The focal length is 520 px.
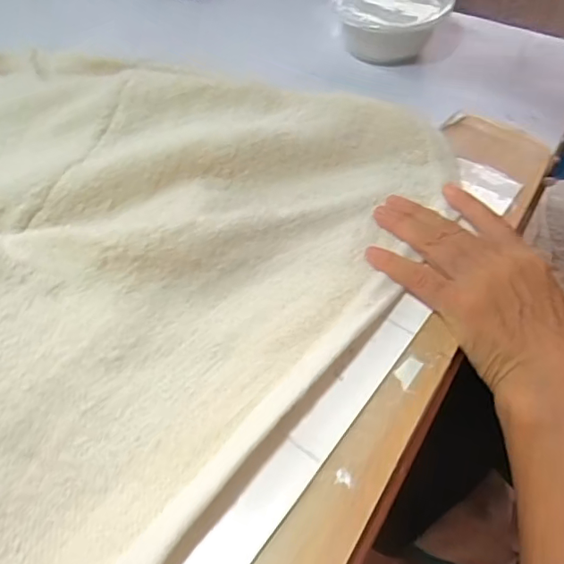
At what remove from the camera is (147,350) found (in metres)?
0.30

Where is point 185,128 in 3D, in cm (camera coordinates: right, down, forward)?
(-7.6, -12.1, 39.7)

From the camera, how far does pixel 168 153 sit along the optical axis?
379 mm

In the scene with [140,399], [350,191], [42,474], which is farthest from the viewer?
[350,191]

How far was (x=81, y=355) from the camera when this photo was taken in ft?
0.96

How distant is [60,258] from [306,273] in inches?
6.22

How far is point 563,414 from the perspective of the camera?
0.906ft

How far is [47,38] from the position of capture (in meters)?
0.78

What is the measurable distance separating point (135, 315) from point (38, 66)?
1.017 ft

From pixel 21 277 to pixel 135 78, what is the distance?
0.20 m

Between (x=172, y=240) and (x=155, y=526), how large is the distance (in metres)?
0.16

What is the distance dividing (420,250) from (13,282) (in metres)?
0.26

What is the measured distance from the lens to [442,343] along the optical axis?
0.32 metres

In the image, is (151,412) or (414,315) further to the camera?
(414,315)

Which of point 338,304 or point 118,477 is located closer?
point 118,477

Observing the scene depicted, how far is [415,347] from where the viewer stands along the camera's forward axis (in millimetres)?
316

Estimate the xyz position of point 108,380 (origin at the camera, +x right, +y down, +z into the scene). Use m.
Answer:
(-0.098, 0.055, 0.291)

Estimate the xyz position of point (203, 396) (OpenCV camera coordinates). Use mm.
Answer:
(-44, 63, 288)

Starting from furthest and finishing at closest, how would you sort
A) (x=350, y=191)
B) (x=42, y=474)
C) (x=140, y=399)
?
(x=350, y=191), (x=140, y=399), (x=42, y=474)

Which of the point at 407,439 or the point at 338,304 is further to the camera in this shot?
the point at 338,304

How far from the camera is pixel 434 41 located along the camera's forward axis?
0.52m

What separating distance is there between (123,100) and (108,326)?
0.671ft

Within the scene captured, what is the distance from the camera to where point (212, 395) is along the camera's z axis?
11.36 inches
